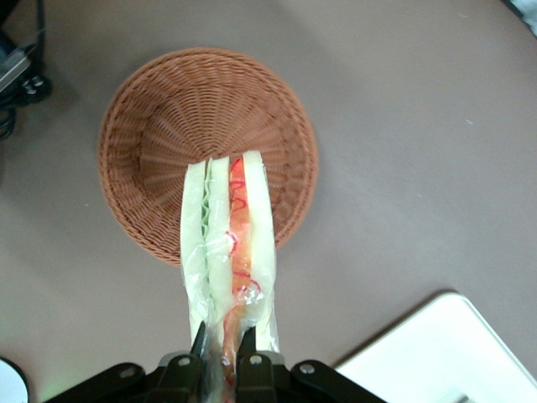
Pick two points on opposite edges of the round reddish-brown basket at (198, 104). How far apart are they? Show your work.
Actual span ≈ 28.8 cm
Opposite edges: (99, 172), (312, 133)
Span in pixels = √((312 - 99)² + (172 - 133)²) = 217 px
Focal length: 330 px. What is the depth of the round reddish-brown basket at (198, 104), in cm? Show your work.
Distance = focal length · actual span / span in pixels = 330 · 28.8 / 217 = 43.8 cm
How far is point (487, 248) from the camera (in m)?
0.485
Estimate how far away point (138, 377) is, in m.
0.104
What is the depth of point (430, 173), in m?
0.468
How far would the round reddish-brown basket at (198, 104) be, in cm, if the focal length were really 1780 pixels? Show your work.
Distance = focal length · actual span / span in pixels = 1780 · 28.8 / 217 = 236.2 cm
